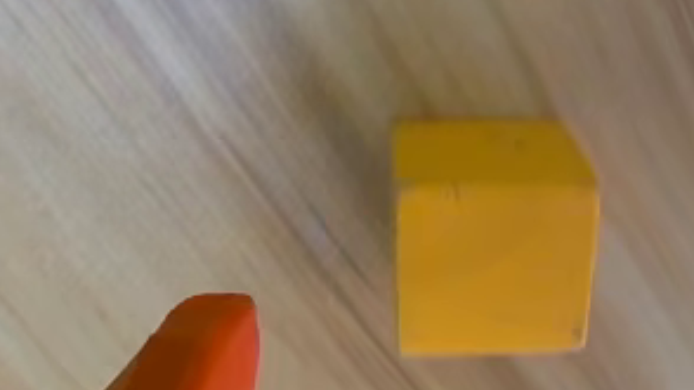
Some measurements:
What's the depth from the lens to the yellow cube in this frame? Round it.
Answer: approximately 7 in
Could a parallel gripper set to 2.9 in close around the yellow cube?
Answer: yes
